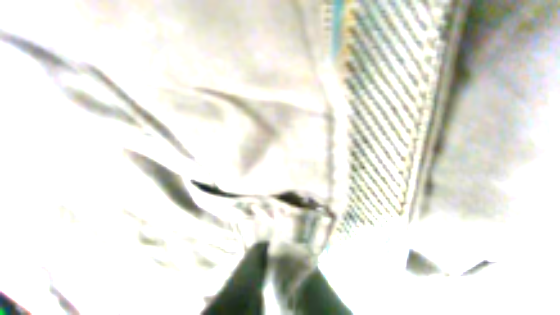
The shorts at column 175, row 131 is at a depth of 88mm.
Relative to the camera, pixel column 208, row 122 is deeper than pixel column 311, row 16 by 21mm.
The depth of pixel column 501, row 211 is 67mm.
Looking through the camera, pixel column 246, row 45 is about 69mm away.
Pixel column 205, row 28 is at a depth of 70mm.
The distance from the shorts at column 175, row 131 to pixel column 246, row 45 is 36mm.
